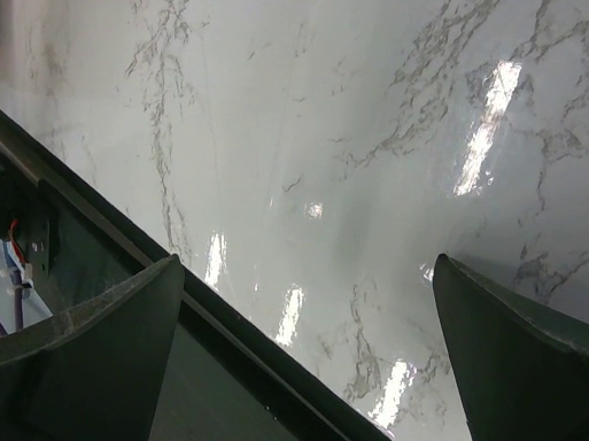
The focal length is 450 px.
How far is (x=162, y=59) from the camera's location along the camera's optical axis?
248 millimetres

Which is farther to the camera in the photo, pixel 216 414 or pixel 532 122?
pixel 216 414

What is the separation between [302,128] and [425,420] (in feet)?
0.40

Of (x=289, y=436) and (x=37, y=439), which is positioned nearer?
(x=37, y=439)

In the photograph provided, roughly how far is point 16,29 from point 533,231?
44.8 centimetres

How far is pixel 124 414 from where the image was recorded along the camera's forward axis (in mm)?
107

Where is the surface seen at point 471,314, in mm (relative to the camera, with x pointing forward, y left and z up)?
(116, -47, -25)

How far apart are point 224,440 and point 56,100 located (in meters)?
0.28

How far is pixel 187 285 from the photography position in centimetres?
27.2

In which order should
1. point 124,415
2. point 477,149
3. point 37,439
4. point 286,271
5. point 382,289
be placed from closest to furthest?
point 37,439 < point 124,415 < point 477,149 < point 382,289 < point 286,271

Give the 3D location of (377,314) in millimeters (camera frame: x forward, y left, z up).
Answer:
(174, -32, -36)

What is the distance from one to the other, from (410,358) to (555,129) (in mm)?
95

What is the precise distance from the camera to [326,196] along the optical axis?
0.18 metres

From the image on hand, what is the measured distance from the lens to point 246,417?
242 mm

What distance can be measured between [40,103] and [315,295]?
32.1 cm

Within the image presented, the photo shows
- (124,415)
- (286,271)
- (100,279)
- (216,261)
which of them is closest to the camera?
(124,415)

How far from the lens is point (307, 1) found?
17.3cm

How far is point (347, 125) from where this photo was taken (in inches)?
6.66

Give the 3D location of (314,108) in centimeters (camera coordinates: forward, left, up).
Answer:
(17.9, -0.8, 4.5)

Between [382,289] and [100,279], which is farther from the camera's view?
[100,279]

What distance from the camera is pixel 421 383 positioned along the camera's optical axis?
165 mm

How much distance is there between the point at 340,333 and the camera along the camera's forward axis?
0.19m

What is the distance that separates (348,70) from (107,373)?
0.13 meters
